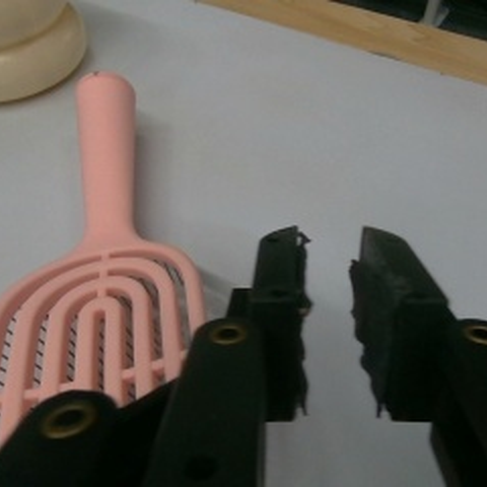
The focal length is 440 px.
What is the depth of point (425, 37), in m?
0.363
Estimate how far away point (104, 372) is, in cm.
14.0
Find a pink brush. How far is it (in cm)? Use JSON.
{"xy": [90, 327], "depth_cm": 14.9}
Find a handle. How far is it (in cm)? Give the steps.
Position in the image: (104, 92)
Opposite edges: (82, 158), (133, 157)
Span in pixels = sqrt((133 - 82)^2 + (158 - 157)^2) = 51 px
Actual span: about 2.3 cm
Depth = focal length * actual span / span in pixels = 440 * 2.3 / 51 = 19.8 cm
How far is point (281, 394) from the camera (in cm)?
8.0
